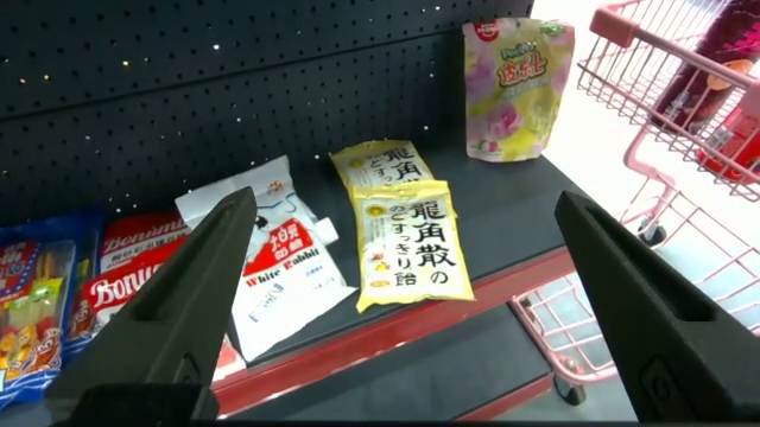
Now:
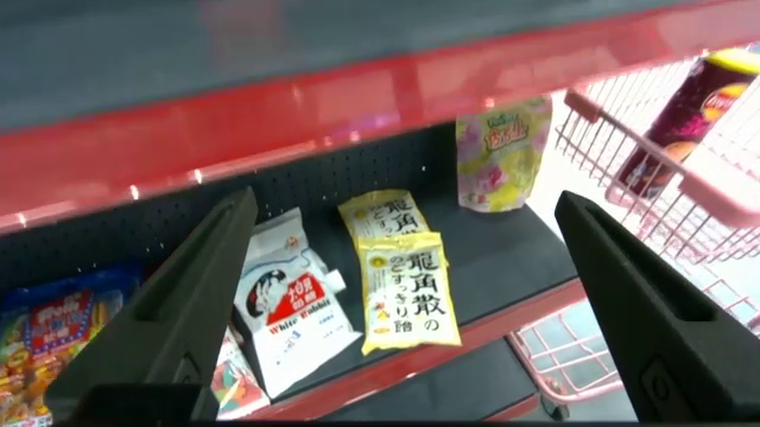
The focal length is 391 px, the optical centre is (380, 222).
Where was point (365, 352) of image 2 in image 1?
[360, 309]
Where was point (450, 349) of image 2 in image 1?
[462, 305]
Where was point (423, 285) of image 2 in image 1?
[428, 234]
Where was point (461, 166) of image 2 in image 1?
[470, 108]
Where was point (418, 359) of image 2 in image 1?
[423, 319]
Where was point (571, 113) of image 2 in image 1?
[598, 41]
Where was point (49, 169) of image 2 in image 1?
out of view
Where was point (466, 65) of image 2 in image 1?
out of view
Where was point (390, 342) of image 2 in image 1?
[390, 296]
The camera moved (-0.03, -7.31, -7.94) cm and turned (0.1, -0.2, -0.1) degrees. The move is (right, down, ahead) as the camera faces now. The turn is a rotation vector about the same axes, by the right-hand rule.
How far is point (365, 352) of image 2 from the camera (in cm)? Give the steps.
In image 1: (360, 309)
Lens distortion: small
With the camera's turn undone = (360, 309) rotated by (-0.1, 0.2, 0.1) degrees = (361, 310)
Shift in y = 310 - 352 = -42 px
Pixels from centre = 310 - 222 = 88 px
Depth = (focal length × move down - pixels from centre × move ahead) / shift = (391 × (-7.31) - 88 × (-7.94)) / (-42) = (-2858.21 - (-698.72)) / (-42) = -2159.49 / (-42) = 51.4 cm
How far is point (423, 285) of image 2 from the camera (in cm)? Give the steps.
In image 1: (428, 234)
Lens distortion: small
With the camera's turn undone = (428, 234) rotated by (-0.1, 0.2, 0.1) degrees = (429, 235)
Shift in y = 235 - 285 = -50 px
Pixels from centre = 235 - 222 = 13 px
Depth = (focal length × move down - pixels from centre × move ahead) / shift = (391 × (-7.31) - 13 × (-7.94)) / (-50) = (-2858.21 - (-103.22)) / (-50) = -2754.99 / (-50) = 55.1 cm
